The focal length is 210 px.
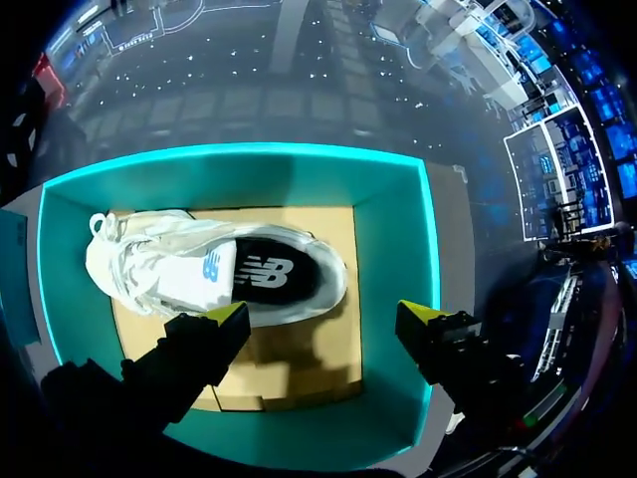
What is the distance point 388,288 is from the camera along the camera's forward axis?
0.657ft

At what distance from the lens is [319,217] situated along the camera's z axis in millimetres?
261

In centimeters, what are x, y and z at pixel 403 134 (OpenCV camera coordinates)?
(14.5, -17.1, 33.4)

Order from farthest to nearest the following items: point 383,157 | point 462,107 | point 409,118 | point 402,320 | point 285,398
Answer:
point 462,107, point 409,118, point 285,398, point 383,157, point 402,320

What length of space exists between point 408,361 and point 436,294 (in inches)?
3.05

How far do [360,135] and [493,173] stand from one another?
0.41 metres

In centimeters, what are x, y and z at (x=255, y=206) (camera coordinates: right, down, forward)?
(-8.0, -2.7, 23.9)

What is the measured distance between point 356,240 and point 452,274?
0.692ft

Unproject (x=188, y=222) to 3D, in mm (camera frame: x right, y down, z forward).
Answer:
(-117, -6, 156)

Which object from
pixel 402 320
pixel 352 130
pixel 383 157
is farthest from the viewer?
pixel 352 130

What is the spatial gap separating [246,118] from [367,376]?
1.324 ft

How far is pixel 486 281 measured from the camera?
0.36 meters

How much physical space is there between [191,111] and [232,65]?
0.390 feet

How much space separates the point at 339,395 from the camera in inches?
9.27

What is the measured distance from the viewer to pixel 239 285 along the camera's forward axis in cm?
18.7

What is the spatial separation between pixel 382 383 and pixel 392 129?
15.31 inches

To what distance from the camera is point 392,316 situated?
192mm

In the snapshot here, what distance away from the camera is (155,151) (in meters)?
0.10

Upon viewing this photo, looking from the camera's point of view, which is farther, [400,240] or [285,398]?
[285,398]

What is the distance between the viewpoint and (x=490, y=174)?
411 mm

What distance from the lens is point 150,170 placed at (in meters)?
0.11

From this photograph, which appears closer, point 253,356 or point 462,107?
point 253,356
